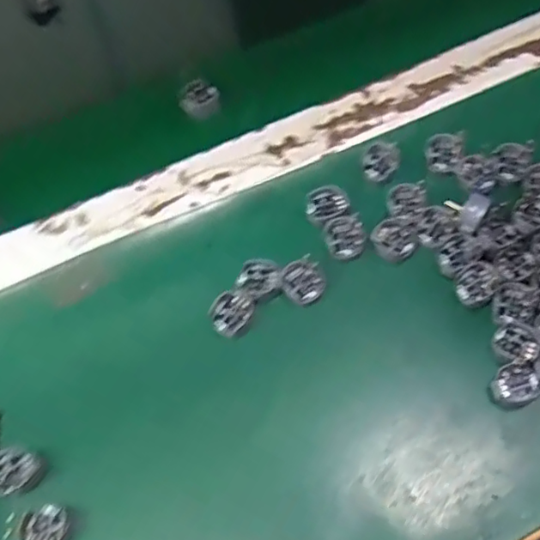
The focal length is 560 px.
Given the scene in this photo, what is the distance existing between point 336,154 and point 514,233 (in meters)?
0.140

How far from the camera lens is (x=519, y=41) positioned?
0.467m

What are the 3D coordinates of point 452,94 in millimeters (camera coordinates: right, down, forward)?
(144, -132, 449)

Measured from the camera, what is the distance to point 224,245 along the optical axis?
1.368 ft

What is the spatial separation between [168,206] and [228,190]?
0.044m

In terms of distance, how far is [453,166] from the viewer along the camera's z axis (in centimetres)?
40.4

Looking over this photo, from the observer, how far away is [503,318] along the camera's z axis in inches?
13.33

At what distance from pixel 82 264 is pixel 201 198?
9.3cm

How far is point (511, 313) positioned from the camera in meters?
0.342

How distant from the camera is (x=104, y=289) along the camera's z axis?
407 millimetres

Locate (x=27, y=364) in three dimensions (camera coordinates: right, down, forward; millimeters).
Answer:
(-154, 65, 387)

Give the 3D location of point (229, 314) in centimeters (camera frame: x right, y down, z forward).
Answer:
(-2.4, 3.1, 37.0)

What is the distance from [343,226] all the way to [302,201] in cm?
3.5

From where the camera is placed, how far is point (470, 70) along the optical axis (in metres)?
0.461

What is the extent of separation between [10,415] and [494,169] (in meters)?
0.364

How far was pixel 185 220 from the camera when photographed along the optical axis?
1.347 ft

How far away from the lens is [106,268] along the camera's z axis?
40.6cm
